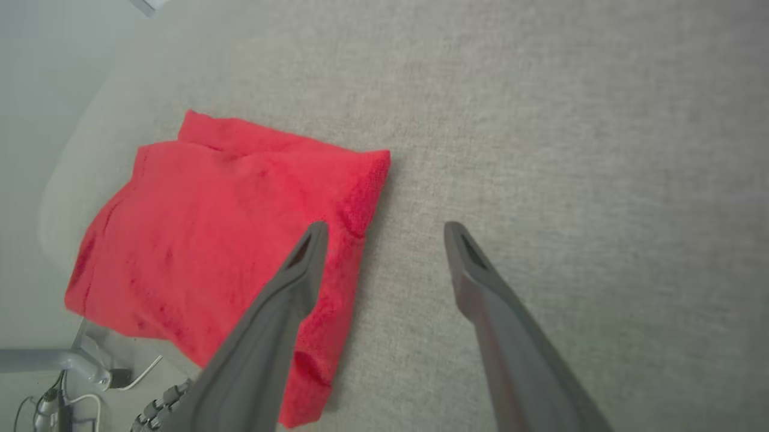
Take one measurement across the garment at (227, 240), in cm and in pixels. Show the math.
Actual size ≈ 15.7 cm
Edge pixels: (192, 361), (261, 126)
Size in the image = √((261 - 192)² + (361 - 126)²) = 245 px
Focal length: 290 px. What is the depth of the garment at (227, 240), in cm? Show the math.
Distance from the camera = focal length · actual size / size in the image = 290 · 15.7 / 245 = 18.6 cm
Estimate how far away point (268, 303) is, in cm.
7.3
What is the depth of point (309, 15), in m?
0.258
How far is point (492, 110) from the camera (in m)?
0.154
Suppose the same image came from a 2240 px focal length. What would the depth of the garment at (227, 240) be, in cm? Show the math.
Distance from the camera = focal length · actual size / size in the image = 2240 · 15.7 / 245 = 143.5 cm
